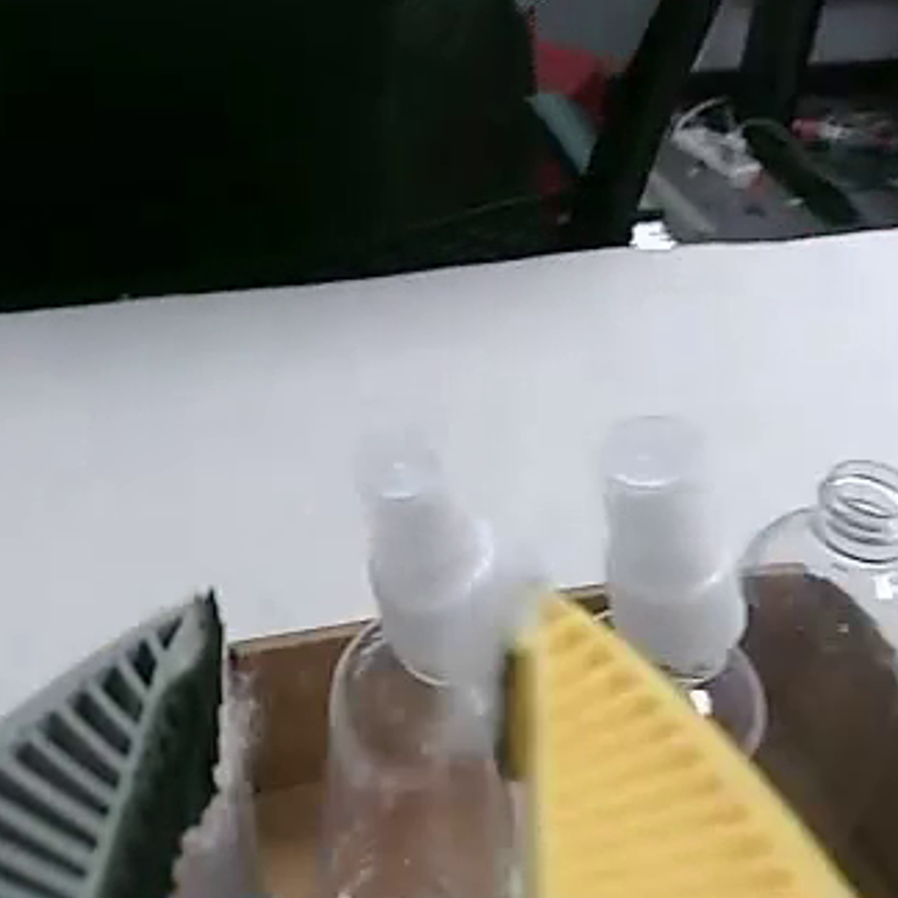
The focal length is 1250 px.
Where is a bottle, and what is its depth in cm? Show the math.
Position in the image: (677, 602)
Edge pixels: (608, 603), (736, 577)
Size in the image = sqrt((736 - 608)^2 + (603 - 577)^2) = 131 px
True size: about 2.3 cm
Depth = focal length * true size / size in the image = 1250 * 2.3 / 131 = 21.9 cm
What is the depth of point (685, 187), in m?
2.053
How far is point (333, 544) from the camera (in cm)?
40.0
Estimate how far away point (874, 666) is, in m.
0.260
